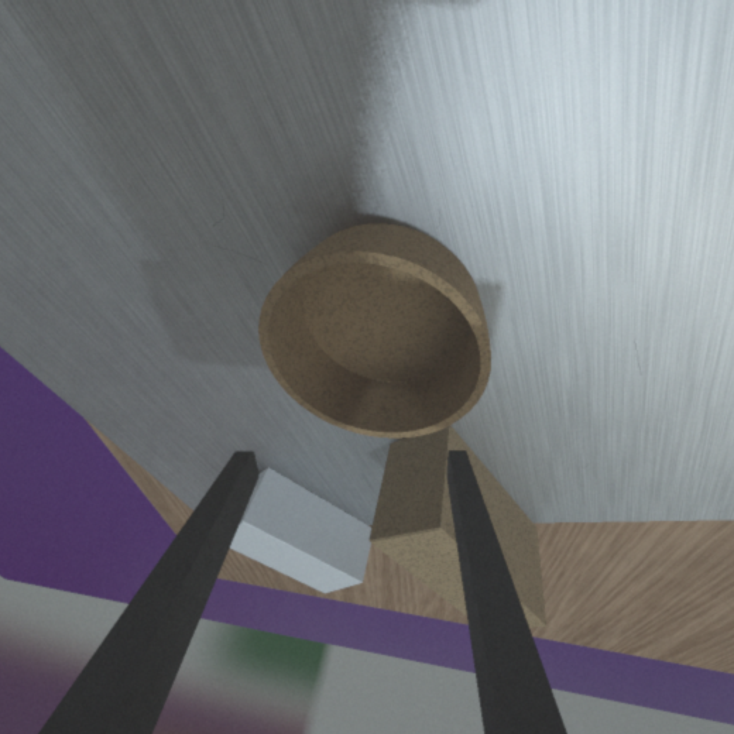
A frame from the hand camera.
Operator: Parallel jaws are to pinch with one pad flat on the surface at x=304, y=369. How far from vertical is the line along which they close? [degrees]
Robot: 84
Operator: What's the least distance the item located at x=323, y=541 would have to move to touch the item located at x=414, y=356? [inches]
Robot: 4
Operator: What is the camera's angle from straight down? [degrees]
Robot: 43
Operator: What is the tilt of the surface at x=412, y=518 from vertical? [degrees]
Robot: 0
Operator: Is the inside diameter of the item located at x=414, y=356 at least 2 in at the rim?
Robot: Yes
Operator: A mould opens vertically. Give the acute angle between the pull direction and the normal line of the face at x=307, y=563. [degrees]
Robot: 1
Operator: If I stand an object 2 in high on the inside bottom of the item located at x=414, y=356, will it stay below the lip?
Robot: No
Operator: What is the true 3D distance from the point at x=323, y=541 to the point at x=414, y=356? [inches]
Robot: 6
